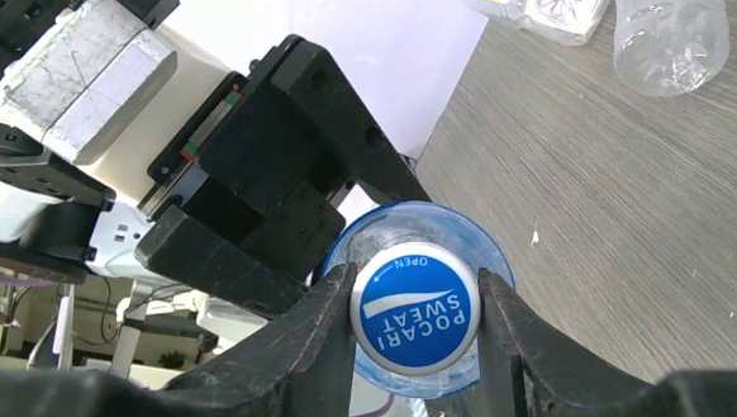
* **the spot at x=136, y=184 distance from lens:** 206 mm
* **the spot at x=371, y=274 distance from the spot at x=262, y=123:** 102 mm
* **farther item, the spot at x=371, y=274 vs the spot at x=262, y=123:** the spot at x=262, y=123
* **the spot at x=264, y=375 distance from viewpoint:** 77 mm
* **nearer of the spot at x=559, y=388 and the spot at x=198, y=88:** the spot at x=559, y=388
